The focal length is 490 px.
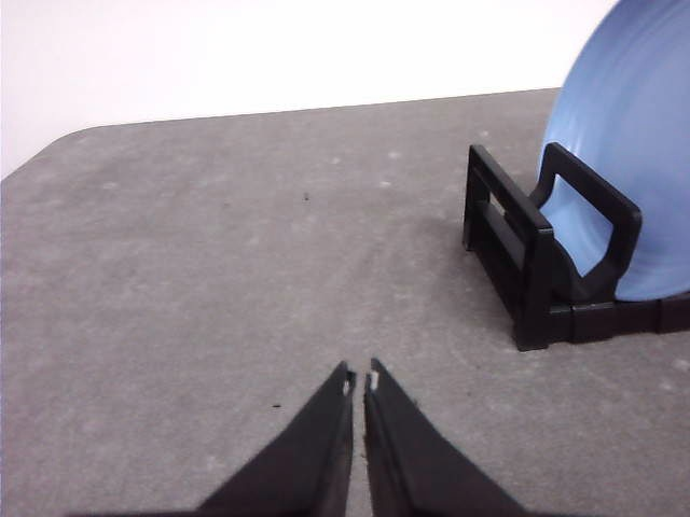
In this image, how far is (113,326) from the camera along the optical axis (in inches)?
12.64

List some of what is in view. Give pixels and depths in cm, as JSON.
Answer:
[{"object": "blue plate", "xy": [636, 162], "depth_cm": 31.4}]

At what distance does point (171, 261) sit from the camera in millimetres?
384

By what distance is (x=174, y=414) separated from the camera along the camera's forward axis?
258mm

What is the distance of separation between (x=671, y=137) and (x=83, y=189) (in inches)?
20.65

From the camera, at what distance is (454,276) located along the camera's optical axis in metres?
0.343

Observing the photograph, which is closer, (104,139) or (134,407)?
(134,407)

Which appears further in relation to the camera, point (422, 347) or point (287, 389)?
point (422, 347)

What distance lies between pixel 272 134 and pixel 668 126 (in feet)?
1.461

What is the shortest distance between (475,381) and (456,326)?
4.4cm

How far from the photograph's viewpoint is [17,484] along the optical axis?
0.229 meters

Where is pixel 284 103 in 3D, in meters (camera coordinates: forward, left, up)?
(0.687, 0.105, 0.216)

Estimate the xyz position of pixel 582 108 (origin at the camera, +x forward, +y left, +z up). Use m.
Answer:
(0.347, -0.158, 0.105)

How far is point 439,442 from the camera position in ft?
0.283

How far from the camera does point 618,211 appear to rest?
0.853 ft

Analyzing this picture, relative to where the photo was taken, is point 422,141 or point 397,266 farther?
point 422,141

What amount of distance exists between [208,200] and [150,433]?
0.266m

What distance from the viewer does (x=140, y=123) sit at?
2.297 ft
